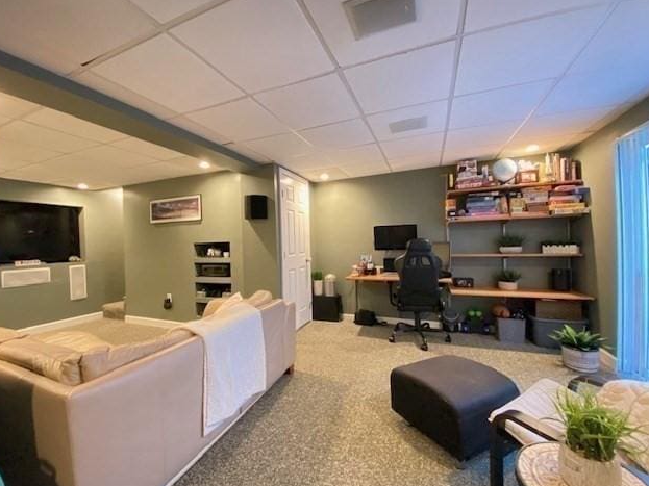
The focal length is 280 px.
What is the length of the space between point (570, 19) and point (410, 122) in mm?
1242

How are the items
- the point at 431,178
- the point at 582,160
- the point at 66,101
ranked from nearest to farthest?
the point at 66,101 < the point at 582,160 < the point at 431,178

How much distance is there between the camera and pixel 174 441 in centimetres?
146

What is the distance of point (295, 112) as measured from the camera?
2.31 meters

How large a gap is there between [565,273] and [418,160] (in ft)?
7.51

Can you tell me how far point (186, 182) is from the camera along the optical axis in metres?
4.47

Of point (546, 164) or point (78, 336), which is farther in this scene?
point (546, 164)

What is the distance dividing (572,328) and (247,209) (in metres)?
4.11

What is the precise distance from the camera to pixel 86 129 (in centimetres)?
254

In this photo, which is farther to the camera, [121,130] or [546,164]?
[546,164]

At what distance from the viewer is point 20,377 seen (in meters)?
1.24

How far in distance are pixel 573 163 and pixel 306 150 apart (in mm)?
3117

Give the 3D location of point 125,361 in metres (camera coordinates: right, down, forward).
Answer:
(-0.96, 0.57, 1.33)

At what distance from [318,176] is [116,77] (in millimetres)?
3076

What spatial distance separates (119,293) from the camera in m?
5.58

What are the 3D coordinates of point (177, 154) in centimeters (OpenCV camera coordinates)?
(-177, -107, 335)

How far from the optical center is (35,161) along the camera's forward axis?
340 cm

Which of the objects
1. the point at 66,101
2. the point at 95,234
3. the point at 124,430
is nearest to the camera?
the point at 124,430

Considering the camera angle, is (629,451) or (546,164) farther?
(546,164)

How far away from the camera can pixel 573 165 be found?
329 centimetres

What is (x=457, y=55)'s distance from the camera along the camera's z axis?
1652 mm

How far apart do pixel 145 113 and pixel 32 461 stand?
2233mm

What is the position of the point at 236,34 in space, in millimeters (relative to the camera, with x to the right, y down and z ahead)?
(-447, -1062, 1423)
